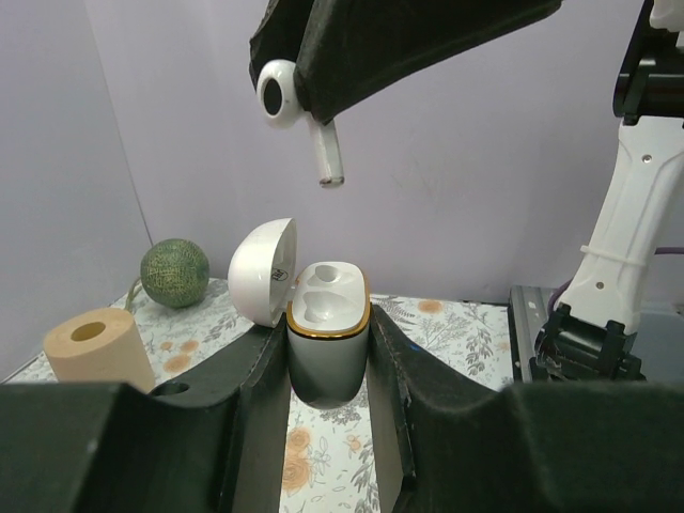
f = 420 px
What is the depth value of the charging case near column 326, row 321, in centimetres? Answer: 11.0
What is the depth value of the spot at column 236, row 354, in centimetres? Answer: 9.5
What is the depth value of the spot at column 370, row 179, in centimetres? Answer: 71.1
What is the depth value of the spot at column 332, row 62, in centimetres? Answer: 9.0
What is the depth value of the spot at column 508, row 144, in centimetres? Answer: 62.6
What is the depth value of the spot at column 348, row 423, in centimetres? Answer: 49.9
